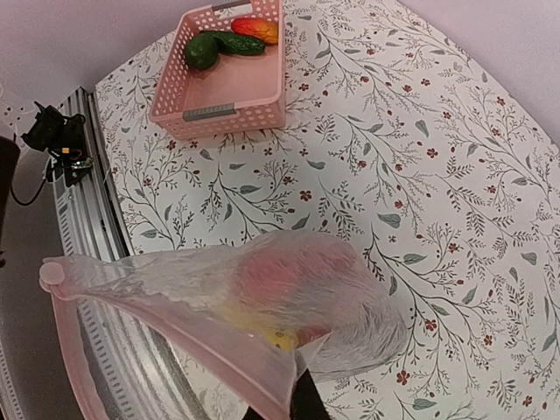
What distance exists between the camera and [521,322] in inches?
11.62

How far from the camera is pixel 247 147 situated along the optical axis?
0.457 meters

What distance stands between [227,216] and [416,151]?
0.294 m

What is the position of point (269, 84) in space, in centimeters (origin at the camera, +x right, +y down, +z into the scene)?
(-2.0, -21.4, 48.8)

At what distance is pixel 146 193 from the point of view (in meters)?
0.467

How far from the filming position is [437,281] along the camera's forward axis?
0.342m

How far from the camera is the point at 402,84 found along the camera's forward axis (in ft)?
1.461

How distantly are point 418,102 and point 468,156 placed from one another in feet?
0.389

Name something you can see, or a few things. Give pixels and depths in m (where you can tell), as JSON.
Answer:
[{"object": "dark green cucumber", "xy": [239, 43], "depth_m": 0.499}, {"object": "pink latticed basket", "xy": [254, 92], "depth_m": 0.488}, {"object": "pinkish zipper", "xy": [200, 350]}]

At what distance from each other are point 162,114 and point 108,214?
201 mm

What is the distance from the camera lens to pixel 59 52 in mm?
521

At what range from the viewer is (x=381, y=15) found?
512 millimetres

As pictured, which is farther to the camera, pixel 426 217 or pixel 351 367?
pixel 426 217

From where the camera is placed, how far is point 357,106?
1.464 feet

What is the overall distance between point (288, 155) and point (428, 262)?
0.250 meters

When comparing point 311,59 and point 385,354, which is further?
point 311,59

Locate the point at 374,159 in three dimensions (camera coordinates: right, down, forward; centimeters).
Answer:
(13.4, -7.0, 41.1)
